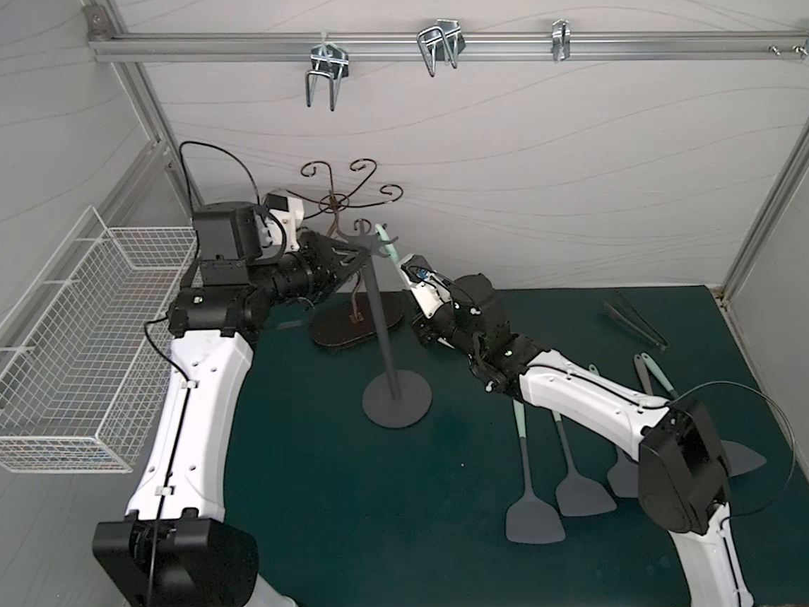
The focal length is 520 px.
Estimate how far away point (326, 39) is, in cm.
78.2
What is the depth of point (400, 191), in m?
0.94
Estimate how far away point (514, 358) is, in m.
0.68
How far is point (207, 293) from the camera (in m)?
0.52
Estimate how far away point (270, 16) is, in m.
0.80
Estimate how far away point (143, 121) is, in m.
0.91
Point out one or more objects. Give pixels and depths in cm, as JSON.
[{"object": "mint grey pointed spatula", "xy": [647, 360], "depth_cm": 111.2}, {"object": "metal kitchen tongs", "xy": [663, 343], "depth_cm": 114.3}]
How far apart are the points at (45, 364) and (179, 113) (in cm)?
51.3
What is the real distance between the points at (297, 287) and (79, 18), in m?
0.56
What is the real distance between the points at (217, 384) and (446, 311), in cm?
35.5
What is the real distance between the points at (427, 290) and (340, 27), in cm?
45.0
